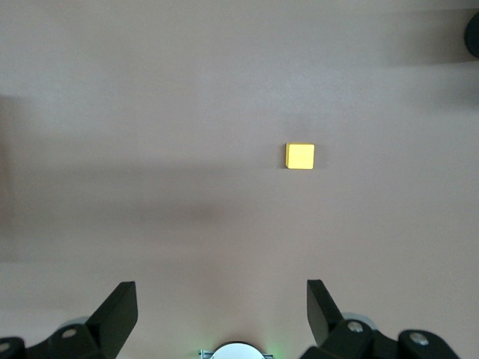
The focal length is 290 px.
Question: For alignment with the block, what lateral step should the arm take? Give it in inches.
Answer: 5.2 inches right

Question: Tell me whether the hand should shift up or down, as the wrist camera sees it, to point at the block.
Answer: up

